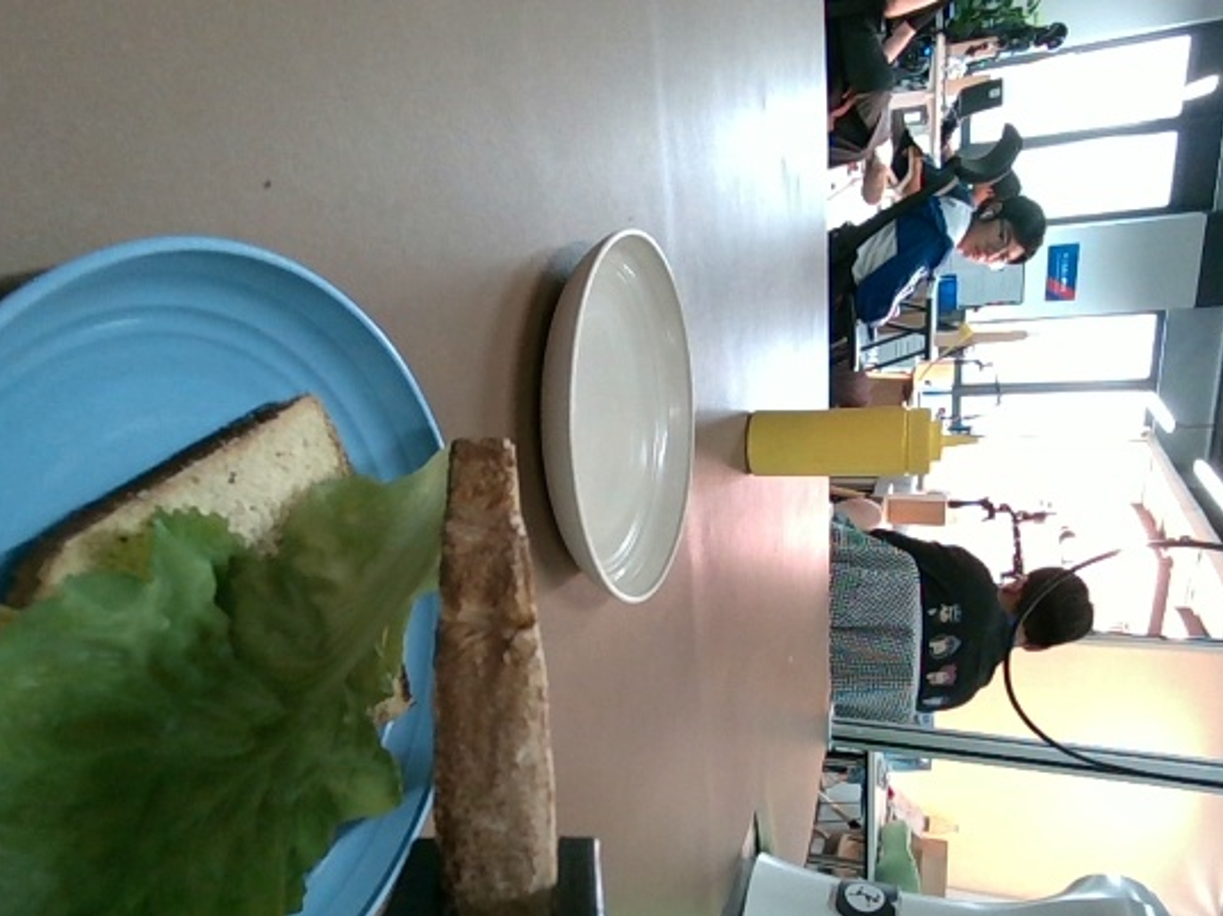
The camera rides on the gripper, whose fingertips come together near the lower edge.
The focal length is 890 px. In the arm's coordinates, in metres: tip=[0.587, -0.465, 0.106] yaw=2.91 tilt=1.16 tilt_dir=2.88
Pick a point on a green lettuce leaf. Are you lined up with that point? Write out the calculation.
Green lettuce leaf: at (149, 753)
Where the gripper would land if lowered vertically: (194, 824)
Offset right in the picture ~ -0.006 m
Offset up in the picture ~ 0.018 m
Picture right, in the arm's axes = (cos(yaw), sin(yaw)) = (cos(2.91), sin(2.91)) = (-0.973, 0.230)
Picture up, in the arm's axes = (-sin(yaw), cos(yaw)) = (-0.230, -0.973)
Move = offset right * picture right + offset up * picture up = -0.006 * (-0.973, 0.230) + 0.018 * (-0.230, -0.973) = (0.002, -0.019) m
New position = tip + move = (0.587, -0.465) + (0.002, -0.019) = (0.589, -0.484) m
Length of the move = sqrt(0.002**2 + (-0.019)**2) = 0.019 m
Lined up (within 0.02 m)? 0.019 < 0.02, so yes
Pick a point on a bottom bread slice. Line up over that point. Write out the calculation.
Bottom bread slice: at (192, 491)
Where the gripper would land if lowered vertically: (194, 824)
Offset right in the picture ~ 0.026 m
Offset up in the picture ~ 0.073 m
Picture right, in the arm's axes = (cos(yaw), sin(yaw)) = (cos(2.91), sin(2.91)) = (-0.973, 0.230)
Picture up, in the arm's axes = (-sin(yaw), cos(yaw)) = (-0.230, -0.973)
Move = offset right * picture right + offset up * picture up = 0.026 * (-0.973, 0.230) + 0.073 * (-0.230, -0.973) = (-0.042, -0.065) m
New position = tip + move = (0.587, -0.465) + (-0.042, -0.065) = (0.545, -0.530) m
Length of the move = sqrt((-0.042)**2 + (-0.065)**2) = 0.077 m
Lined up before the move (within 0.02 m)? 0.077 >= 0.02, so no
